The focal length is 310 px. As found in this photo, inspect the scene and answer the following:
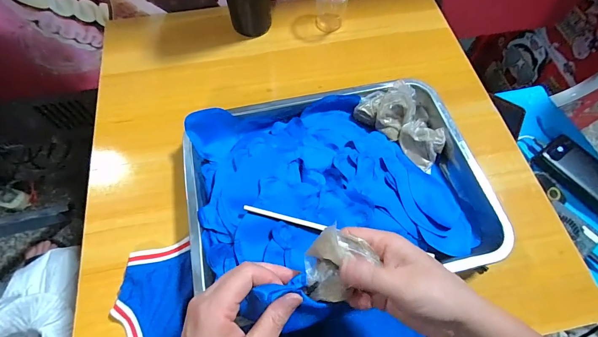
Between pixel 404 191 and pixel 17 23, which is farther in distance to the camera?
pixel 17 23

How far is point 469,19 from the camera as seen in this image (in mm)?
1304

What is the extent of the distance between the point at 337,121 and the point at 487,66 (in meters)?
1.219

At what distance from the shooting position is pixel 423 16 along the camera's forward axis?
1.999 ft

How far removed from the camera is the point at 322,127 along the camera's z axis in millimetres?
439

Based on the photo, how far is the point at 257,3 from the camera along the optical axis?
547 mm

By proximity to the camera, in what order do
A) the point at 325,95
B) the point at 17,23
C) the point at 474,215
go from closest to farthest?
the point at 474,215 → the point at 325,95 → the point at 17,23

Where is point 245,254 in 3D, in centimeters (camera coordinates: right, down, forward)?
(-5.9, 9.5, 34.2)

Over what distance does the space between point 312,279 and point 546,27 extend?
51.81 inches

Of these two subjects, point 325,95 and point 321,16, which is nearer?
point 325,95

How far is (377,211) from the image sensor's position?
372mm

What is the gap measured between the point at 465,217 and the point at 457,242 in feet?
0.134

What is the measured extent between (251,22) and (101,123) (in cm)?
30.7

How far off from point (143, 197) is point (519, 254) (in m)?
0.495

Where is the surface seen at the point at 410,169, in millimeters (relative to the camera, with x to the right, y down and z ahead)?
(152, 1, 421)

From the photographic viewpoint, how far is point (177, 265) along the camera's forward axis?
371 millimetres

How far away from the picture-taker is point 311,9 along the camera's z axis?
24.17 inches

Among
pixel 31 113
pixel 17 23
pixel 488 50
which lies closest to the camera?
pixel 17 23

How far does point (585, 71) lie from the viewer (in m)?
0.920

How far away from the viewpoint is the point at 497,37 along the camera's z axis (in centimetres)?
128.6

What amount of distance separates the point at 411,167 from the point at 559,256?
0.211 m

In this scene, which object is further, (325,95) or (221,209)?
(325,95)

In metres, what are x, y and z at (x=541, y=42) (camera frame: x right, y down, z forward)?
(0.840, -0.437, 1.072)
